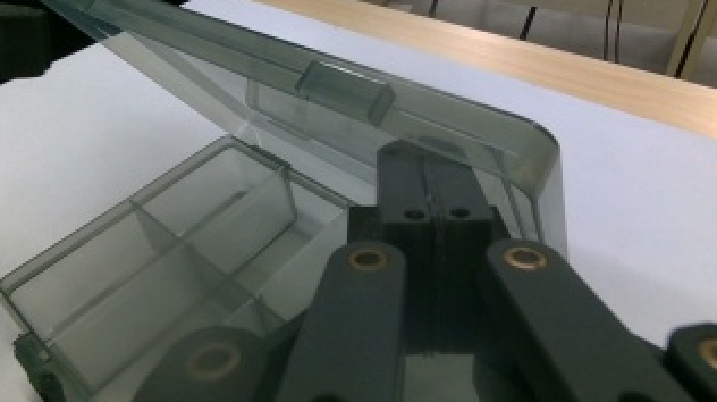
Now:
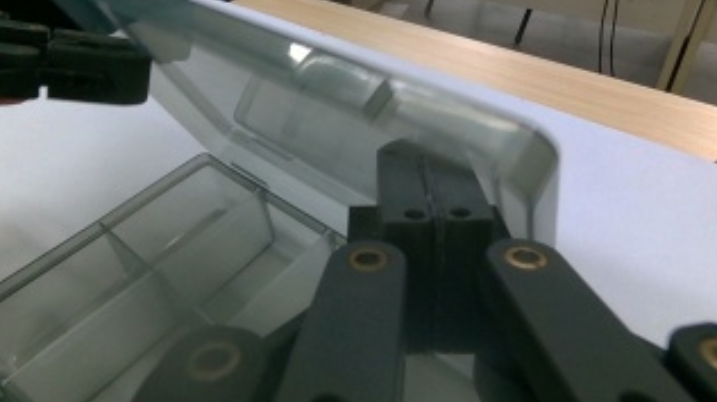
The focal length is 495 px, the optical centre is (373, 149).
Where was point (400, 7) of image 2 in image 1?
[405, 6]
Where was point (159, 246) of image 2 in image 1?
[189, 221]
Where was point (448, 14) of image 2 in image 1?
[453, 11]
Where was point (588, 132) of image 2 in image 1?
[599, 116]
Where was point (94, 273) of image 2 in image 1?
[126, 247]
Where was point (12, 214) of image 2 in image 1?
[41, 198]
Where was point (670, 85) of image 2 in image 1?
[678, 74]
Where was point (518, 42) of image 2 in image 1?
[525, 33]
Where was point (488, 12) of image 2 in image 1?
[493, 10]
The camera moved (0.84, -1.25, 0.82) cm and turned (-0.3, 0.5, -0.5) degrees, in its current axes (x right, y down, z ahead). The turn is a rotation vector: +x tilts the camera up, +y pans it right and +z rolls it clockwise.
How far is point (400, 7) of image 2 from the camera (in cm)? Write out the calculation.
In image 1: (405, 6)
Lens distortion: small
Corrected for the turn = (405, 6) rotated by (0.3, -0.5, 0.5) degrees = (402, 4)
Parallax in y = 4 - 7 = -3 px, too small to triangulate
Depth ≈ 202.0 cm
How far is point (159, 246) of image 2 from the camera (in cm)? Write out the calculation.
In image 1: (189, 221)
Lens distortion: small
Corrected for the turn = (189, 221) rotated by (0.3, -0.5, 0.5) degrees = (184, 217)
Parallax in y = 217 - 246 = -29 px
Pixels from centre = 217 - 149 = 68 px
Depth = (focal length * move down - pixels from centre * move ahead) / parallax = (495 * (-1.25) - 68 * 0.82) / (-29) = (-618.75 - 55.76) / (-29) = -674.51 / (-29) = 23.3 cm
